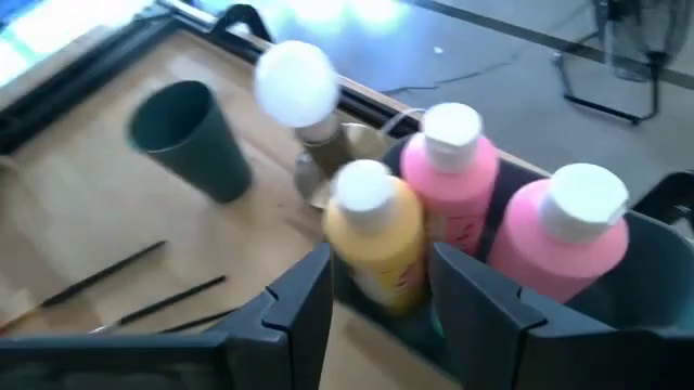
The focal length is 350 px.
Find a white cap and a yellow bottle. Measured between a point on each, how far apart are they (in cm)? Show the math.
White cap: pixel (583, 202), depth ≈ 13.4 cm
Yellow bottle: pixel (372, 217), depth ≈ 15.3 cm
Gap across the image ≈ 8.1 cm
Depth gap = 15.3 - 13.4 = 1.9 cm
Total distance = √(gap across the image² + depth gap²) = √(8.1² + 1.9²) = 8.3 cm
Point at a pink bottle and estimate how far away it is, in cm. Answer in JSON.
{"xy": [562, 237], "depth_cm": 14.5}
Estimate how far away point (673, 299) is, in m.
0.20
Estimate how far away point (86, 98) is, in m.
0.51
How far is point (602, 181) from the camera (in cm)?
13.7
